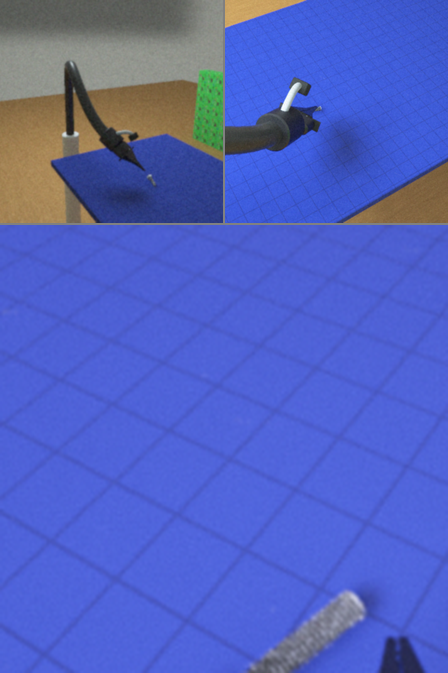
Measured from the camera, the closer of the surface at [283, 272] and the surface at [407, 329] is the surface at [407, 329].
In the depth comparison of the surface at [228, 495] and the surface at [42, 255], the closer one is the surface at [228, 495].
In the depth comparison of the surface at [140, 226] and the surface at [248, 353], the closer one is the surface at [248, 353].
From the viewpoint of this photo, the surface at [84, 265] is 38.2 cm away.
In the real scene, the surface at [84, 265] and the surface at [140, 226] are separated by 5.0 cm, point to point.
Taking depth into account, the surface at [283, 272] and the surface at [228, 495] are 16.6 cm apart.
